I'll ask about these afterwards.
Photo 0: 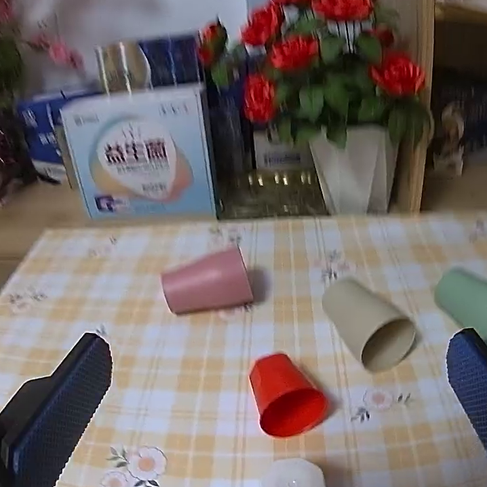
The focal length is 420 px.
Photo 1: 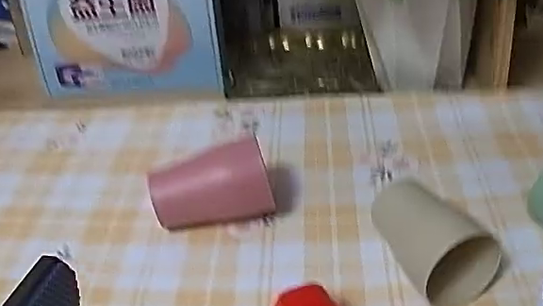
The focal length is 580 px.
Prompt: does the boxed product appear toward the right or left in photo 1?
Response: Left

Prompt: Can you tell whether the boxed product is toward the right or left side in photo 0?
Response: Left

